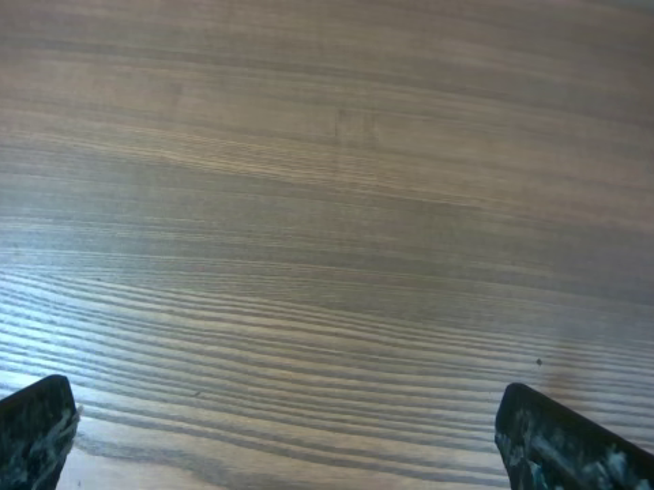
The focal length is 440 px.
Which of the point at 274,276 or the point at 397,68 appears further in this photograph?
the point at 397,68

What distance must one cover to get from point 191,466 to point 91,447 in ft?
0.225

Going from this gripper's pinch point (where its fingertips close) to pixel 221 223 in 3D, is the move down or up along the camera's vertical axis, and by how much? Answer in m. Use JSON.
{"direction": "up", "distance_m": 0.052}

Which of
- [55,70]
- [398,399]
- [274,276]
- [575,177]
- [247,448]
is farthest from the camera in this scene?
[575,177]

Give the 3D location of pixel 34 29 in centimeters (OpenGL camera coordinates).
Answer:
(-30.3, 22.4, -43.2)

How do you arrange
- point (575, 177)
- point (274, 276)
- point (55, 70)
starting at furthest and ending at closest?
point (575, 177) → point (55, 70) → point (274, 276)

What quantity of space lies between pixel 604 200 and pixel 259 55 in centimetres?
39.8

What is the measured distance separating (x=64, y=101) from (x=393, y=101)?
333 mm

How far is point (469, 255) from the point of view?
0.418 m

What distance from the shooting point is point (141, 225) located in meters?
0.363

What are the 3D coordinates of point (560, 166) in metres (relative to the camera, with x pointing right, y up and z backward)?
(0.251, 0.084, -0.494)

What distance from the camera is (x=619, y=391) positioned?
0.389 m

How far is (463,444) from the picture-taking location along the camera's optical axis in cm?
34.1

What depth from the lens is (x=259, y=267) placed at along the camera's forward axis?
1.210ft

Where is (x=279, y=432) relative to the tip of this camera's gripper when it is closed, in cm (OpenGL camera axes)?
(-2.6, -10.1, -22.2)

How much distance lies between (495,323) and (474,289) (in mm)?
33

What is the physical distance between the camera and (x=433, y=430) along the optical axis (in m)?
0.341

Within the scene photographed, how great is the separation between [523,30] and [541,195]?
0.261 metres

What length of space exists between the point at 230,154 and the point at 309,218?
0.322 ft

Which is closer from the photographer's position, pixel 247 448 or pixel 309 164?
pixel 247 448

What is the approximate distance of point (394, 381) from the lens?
351 mm

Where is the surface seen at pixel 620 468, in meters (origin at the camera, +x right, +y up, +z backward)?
(0.042, -0.032, -0.066)

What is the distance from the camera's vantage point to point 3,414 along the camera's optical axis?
0.068m

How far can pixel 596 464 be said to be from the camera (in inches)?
2.75

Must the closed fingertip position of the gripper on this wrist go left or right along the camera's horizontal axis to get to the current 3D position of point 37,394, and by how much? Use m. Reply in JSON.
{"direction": "left", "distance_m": 0.045}

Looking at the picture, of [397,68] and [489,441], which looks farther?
[397,68]

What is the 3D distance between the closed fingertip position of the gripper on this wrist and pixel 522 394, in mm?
48
